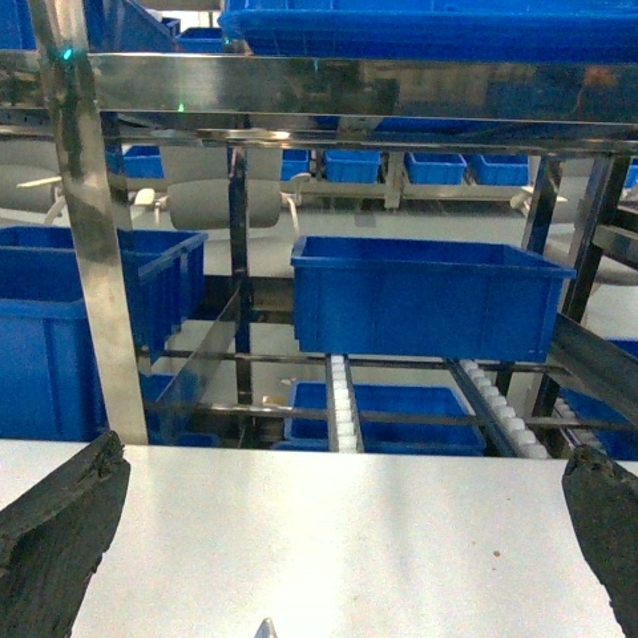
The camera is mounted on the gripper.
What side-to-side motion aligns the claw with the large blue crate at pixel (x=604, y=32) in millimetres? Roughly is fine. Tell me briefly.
Should be 184 millimetres to the right.
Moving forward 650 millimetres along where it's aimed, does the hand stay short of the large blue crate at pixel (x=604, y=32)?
No
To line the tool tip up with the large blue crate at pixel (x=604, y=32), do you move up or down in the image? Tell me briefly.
Should be up.
